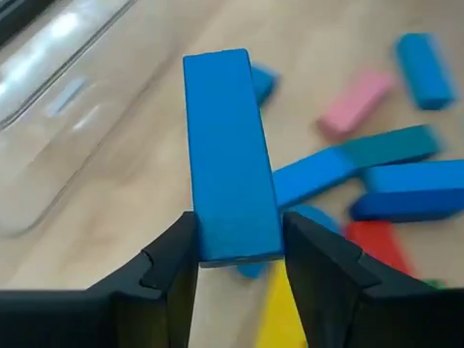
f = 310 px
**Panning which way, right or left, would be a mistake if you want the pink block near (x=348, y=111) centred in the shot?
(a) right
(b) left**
(b)

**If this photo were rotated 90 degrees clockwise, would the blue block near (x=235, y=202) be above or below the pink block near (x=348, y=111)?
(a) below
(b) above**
(b)

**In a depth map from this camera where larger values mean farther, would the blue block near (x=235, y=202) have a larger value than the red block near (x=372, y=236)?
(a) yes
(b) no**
(b)

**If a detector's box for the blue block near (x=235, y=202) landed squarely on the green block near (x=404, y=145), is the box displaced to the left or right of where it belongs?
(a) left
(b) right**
(b)

